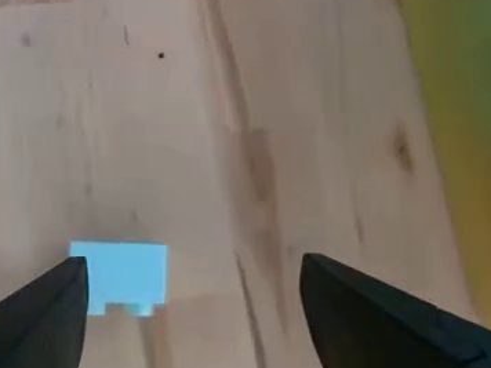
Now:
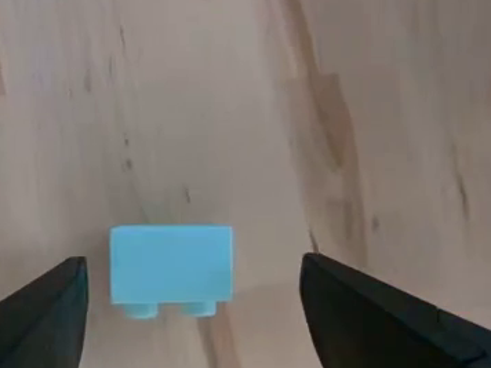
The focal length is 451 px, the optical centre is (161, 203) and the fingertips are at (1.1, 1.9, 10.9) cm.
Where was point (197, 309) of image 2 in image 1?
[137, 309]
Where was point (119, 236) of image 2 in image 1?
[76, 248]
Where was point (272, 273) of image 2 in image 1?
[204, 285]
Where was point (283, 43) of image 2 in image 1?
[222, 99]
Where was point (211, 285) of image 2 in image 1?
[150, 290]
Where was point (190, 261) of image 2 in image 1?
[133, 269]
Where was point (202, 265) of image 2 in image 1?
[142, 272]
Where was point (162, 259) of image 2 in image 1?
[111, 266]
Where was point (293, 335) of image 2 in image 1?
[222, 339]
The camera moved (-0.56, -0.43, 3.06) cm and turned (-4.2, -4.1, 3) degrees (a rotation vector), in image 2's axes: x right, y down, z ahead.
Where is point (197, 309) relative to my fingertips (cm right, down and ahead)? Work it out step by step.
Same point in image 1: (137, 309)
Lens distortion: small
With the camera's turn undone = (137, 309) rotated by (4.2, 4.1, -3) degrees = (174, 275)
Disparity in y = 275 − 309 = -34 px
Pixels from centre = 275 − 203 = 72 px
Depth = (focal length × move down − pixels from centre × move ahead) ÷ disparity = (451 × (-0.43) − 72 × 3.06) ÷ (-34) = (-193.93 − 220.32) ÷ (-34) = -414.25 ÷ (-34) = 12.2 cm
Right of the camera = (x − centre x) × depth ÷ focal length = (197 − 161) × 12.2 ÷ 451 = 1.0 cm
Down from the camera = (y − centre y) × depth ÷ focal length = (309 − 203) × 12.2 ÷ 451 = 2.9 cm
Offset = (right, down, depth) − fingertips = (1.0, 2.9, 12.2) − (1.1, 1.9, 10.9) = (-0.1, 1.0, 1.3) cm
If I closed now, would that point be between the fingertips? maybe
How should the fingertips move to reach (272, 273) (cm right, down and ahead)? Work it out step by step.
Same point in image 1: (204, 285)
Lens distortion: small
With the camera's turn undone = (204, 285) rotated by (4.2, 4.1, -3) degrees = (240, 249)
Disparity in x = 240 − 272 = -32 px
Pixels from centre = 240 − 161 = 79 px
Depth = (focal length × move right − pixels from centre × move ahead) ÷ disparity = (451 × (-0.56) − 79 × 3.06) ÷ (-32) = (-252.56 − 241.74) ÷ (-32) = -494.3 ÷ (-32) = 15.4 cm
Right of the camera = (x − centre x) × depth ÷ focal length = (272 − 161) × 15.4 ÷ 451 = 3.8 cm
Down from the camera = (y − centre y) × depth ÷ focal length = (273 − 203) × 15.4 ÷ 451 = 2.4 cm
Offset = (right, down, depth) − fingertips = (3.8, 2.4, 15.4) − (1.1, 1.9, 10.9) = (2.7, 0.5, 4.5) cm
If I closed now, would that point be between the fingertips? no
